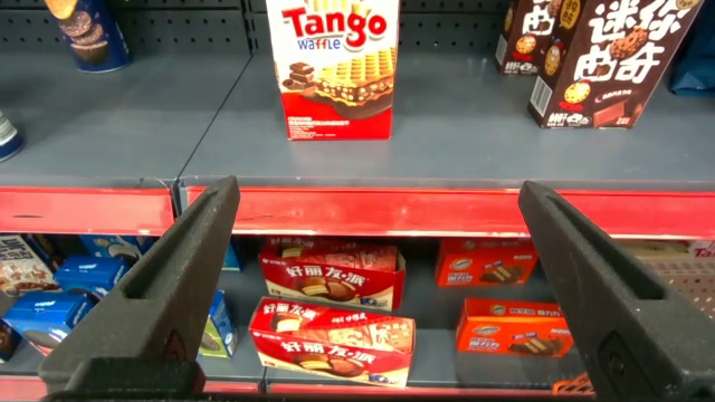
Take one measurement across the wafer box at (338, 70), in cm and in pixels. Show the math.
Physical size ≈ 9.1 cm
Opposite edges: (275, 70), (396, 70)
Size in the image = 396 − 275 = 121 px
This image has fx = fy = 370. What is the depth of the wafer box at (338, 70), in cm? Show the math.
Distance = focal length × physical size ÷ size in the image = 370 × 9.1 ÷ 121 = 27.8 cm
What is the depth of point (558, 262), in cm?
10.1
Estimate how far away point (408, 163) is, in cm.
28.8
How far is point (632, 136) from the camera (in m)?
0.317
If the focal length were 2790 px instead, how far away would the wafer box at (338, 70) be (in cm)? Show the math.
Distance = focal length × physical size ÷ size in the image = 2790 × 9.1 ÷ 121 = 209.8 cm
